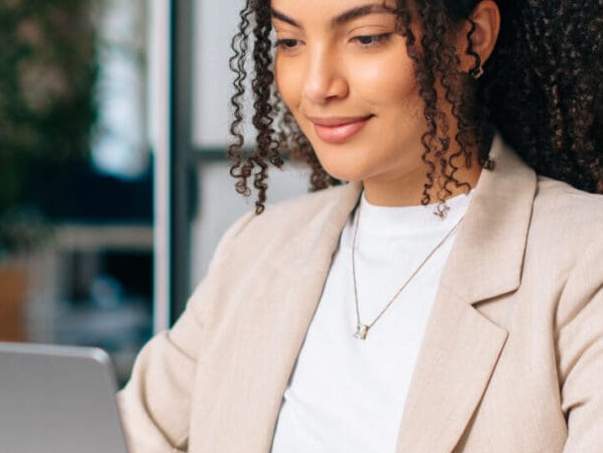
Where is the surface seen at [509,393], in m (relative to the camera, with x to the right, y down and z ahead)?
(0.19, 0.15, 1.50)

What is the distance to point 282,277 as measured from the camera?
5.74ft

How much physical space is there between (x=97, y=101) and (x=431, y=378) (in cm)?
559

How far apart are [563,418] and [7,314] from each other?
543 cm

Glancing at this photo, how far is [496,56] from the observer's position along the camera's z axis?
5.65 feet

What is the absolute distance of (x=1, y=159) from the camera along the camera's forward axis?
673 cm

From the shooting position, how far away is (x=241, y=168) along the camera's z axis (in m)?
2.03

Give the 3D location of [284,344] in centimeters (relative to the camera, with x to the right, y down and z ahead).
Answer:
(-2, 12, 168)

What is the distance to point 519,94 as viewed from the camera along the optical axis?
1.71 m

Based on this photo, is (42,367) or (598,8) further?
(598,8)

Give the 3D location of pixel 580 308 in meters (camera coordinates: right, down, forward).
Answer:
(0.26, 0.07, 1.49)

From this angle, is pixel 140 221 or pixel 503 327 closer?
pixel 503 327

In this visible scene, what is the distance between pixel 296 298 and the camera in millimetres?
1713

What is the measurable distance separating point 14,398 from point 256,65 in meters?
0.94

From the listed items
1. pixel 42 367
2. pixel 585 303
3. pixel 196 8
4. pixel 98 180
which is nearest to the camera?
pixel 42 367

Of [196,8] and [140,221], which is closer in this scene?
[196,8]

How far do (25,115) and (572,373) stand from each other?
215 inches

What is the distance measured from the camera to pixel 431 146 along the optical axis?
1.64m

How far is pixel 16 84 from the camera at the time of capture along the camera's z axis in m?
6.72

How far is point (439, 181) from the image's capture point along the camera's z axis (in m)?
1.69

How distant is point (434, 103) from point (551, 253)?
19 cm

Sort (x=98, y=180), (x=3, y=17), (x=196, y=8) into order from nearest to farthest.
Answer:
1. (x=196, y=8)
2. (x=3, y=17)
3. (x=98, y=180)

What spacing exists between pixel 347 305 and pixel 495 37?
1.05 feet
